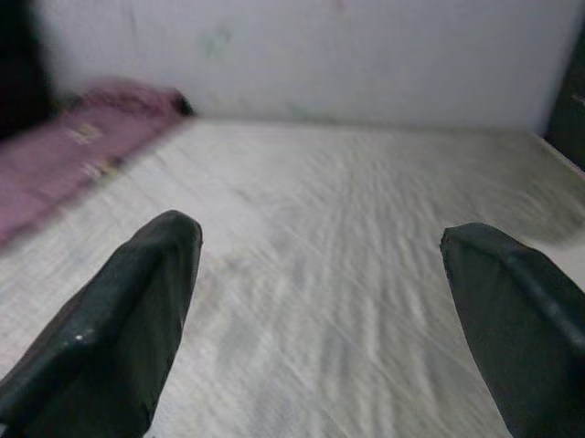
(1) please estimate depth for the surface at (x=335, y=355)
Solution: 51.5 centimeters.
(2) please estimate depth for the surface at (x=173, y=152)
Solution: 114.6 centimeters.
(3) please estimate depth for the surface at (x=130, y=294)
Solution: 6.2 centimeters.
(4) please estimate depth for the surface at (x=143, y=204)
Solution: 87.9 centimeters.
(5) please estimate depth for the surface at (x=75, y=223)
Solution: 82.4 centimeters.
(6) please estimate depth for the surface at (x=395, y=223)
Solution: 80.2 centimeters.
(7) From where this photo was taken, how far away is the surface at (x=451, y=252)?
Solution: 10.0 centimeters.
